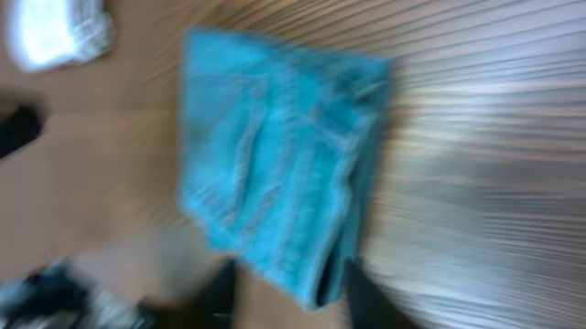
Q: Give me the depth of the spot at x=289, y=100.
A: Around 24.4 centimeters.
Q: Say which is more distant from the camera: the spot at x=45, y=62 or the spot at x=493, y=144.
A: The spot at x=45, y=62.
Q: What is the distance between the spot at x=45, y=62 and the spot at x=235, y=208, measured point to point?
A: Around 56.3 centimeters.
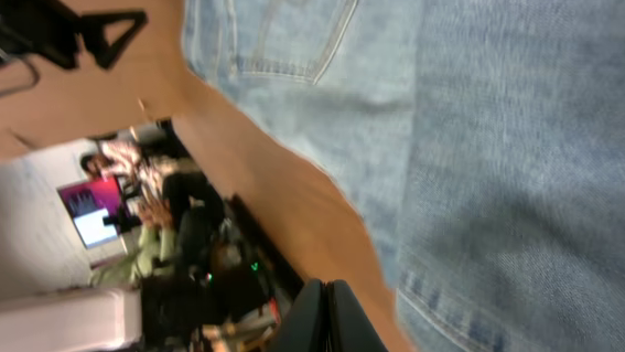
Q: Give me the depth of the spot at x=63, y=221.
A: Around 365.0 centimeters.
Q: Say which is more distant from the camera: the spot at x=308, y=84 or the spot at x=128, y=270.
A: The spot at x=128, y=270.
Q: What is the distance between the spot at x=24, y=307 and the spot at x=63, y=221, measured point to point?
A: Around 398.6 centimeters.
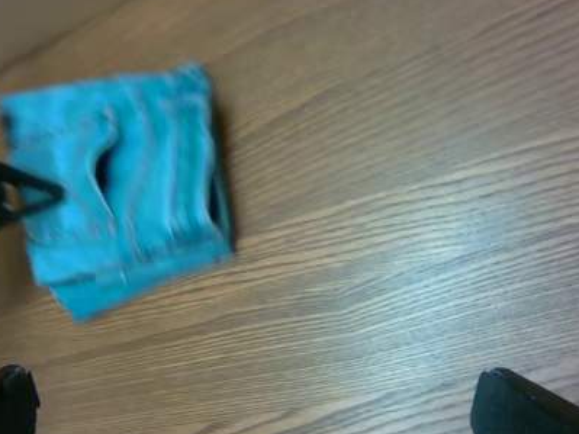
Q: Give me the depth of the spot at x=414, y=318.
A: Around 38.2 centimeters.
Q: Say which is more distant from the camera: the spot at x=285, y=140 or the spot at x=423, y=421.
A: The spot at x=285, y=140.
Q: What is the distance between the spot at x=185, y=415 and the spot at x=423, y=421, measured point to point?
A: Around 21.2 centimeters.
